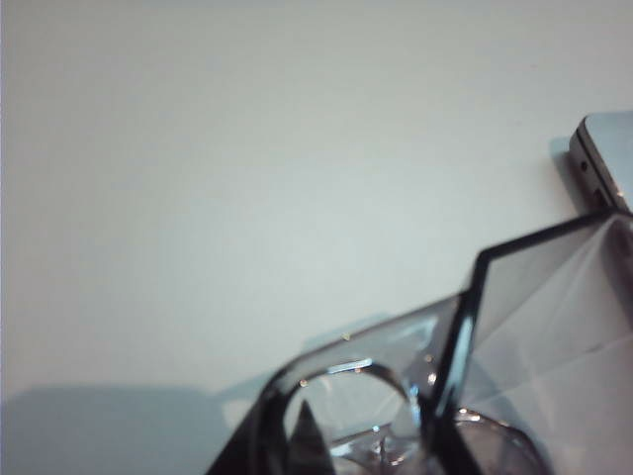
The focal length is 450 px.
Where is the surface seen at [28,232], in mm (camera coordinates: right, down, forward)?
(-128, -3, 195)

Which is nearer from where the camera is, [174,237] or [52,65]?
[174,237]

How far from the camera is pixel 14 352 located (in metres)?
0.169

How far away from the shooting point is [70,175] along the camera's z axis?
211mm

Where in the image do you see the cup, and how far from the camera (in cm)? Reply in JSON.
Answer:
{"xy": [514, 337], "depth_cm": 18.5}

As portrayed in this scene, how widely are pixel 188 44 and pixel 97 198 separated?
0.112 metres

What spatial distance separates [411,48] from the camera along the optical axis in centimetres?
26.5

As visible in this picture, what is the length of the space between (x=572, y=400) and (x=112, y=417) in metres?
0.168

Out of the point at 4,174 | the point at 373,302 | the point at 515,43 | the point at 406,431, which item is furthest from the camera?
the point at 515,43

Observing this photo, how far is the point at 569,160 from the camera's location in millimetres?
225

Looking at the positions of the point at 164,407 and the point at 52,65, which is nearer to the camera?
the point at 164,407

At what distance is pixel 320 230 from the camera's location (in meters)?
0.201

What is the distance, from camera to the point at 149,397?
0.163 meters

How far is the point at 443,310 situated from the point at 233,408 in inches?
3.64

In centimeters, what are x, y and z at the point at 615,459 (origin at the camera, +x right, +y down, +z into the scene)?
(10.2, 7.8, 15.7)

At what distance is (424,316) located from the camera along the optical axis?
0.610ft

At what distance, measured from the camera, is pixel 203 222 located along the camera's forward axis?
0.659 feet

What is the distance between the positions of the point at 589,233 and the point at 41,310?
0.781 ft
